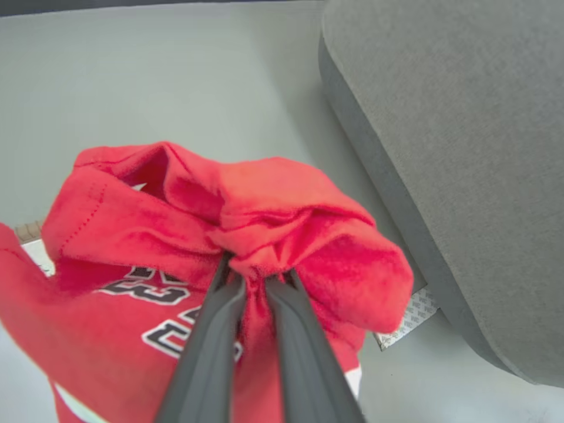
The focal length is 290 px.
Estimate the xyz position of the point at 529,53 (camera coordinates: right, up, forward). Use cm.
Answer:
(20.1, 12.9, 25.0)

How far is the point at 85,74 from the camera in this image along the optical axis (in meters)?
0.39

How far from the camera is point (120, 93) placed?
403 millimetres

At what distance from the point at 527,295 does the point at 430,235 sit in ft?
0.36

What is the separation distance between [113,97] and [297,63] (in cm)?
33.7

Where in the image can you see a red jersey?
(119,328)

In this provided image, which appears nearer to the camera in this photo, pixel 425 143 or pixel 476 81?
pixel 476 81

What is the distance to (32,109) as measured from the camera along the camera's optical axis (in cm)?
34.6

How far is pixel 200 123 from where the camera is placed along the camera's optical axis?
0.43 meters

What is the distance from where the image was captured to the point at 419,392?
1.324 ft

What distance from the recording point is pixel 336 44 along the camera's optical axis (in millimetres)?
403

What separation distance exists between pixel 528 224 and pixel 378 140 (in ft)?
0.61

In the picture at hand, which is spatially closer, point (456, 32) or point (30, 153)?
point (456, 32)

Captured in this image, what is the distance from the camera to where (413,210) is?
383 mm

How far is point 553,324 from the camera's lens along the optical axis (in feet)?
0.92

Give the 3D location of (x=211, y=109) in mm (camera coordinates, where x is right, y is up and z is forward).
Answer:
(-112, 162, 450)

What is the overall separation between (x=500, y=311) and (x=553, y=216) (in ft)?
0.40
